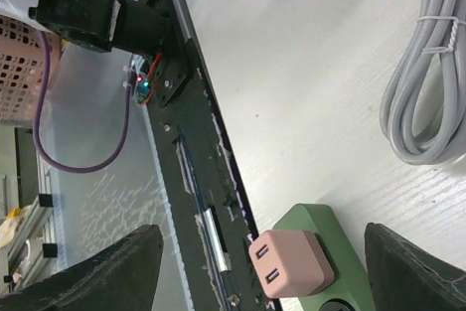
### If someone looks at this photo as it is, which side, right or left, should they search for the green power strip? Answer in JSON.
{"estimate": "right"}

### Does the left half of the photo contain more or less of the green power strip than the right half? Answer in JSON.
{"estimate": "less"}

